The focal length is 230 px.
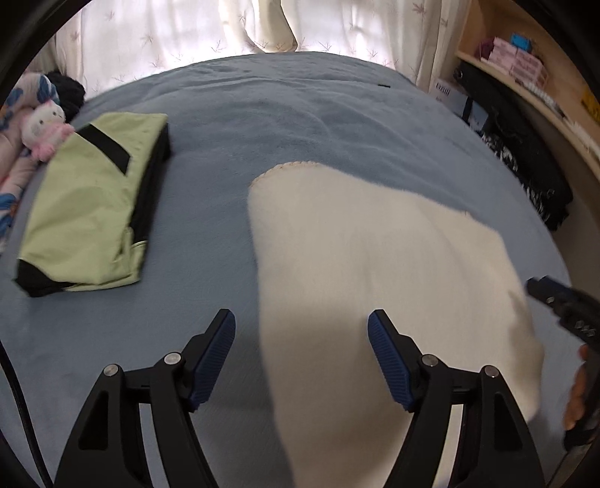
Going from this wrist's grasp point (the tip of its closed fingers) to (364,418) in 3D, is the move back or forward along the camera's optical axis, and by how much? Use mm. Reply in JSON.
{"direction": "back", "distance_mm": 22}

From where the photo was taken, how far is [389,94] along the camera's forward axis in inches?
19.62

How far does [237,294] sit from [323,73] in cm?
67.4

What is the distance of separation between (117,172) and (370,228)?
1.078 ft

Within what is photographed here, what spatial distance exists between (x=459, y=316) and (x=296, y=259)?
0.480ft

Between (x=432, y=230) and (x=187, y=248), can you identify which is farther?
(x=187, y=248)

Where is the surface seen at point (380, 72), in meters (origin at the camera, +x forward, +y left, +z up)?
(0.627, -0.308, 0.680)

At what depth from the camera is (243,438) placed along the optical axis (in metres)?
0.141

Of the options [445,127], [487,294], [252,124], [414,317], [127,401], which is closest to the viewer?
[127,401]

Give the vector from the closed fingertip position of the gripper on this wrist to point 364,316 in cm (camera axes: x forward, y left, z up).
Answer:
(0.9, -4.2, -0.5)

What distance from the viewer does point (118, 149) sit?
24.0cm

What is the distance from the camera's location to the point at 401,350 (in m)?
0.082

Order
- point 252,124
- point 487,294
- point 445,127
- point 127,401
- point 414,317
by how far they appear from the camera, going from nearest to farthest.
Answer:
point 127,401 → point 414,317 → point 487,294 → point 252,124 → point 445,127

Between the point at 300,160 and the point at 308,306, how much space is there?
0.755 feet

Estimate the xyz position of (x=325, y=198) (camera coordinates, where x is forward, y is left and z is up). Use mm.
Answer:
(194, -23, 48)

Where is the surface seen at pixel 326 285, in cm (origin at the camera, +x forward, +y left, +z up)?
(14.9, -1.8, -2.0)

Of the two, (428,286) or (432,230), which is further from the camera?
(432,230)

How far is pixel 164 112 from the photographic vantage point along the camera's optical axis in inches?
14.55

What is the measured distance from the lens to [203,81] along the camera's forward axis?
0.474m

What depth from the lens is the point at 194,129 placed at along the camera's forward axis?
0.334 metres

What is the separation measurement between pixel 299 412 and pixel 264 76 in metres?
0.686

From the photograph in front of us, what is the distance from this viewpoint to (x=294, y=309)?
14.1cm

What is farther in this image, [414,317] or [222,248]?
[222,248]

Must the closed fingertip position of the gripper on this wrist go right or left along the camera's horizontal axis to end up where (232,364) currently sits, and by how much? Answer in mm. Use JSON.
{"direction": "left", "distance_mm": 56}

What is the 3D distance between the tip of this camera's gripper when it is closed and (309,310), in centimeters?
1.2

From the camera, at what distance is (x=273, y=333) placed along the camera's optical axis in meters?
0.140

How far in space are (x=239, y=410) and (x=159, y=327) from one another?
10.5cm
